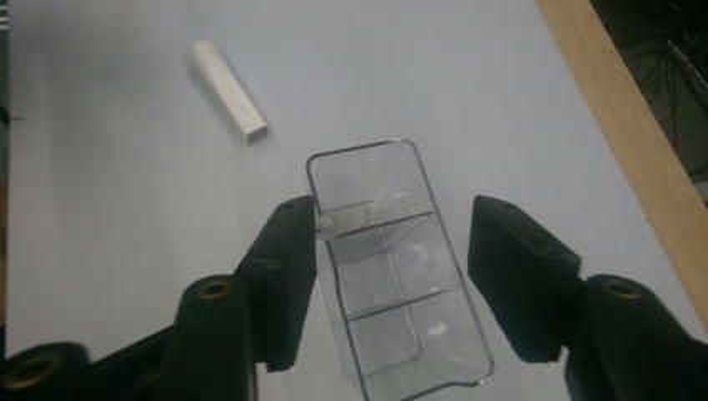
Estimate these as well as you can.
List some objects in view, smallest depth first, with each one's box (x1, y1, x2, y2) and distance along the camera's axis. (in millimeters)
clear plastic organizer box: [307, 139, 493, 401]; 266 mm
white rectangular stick: [190, 40, 267, 144]; 286 mm

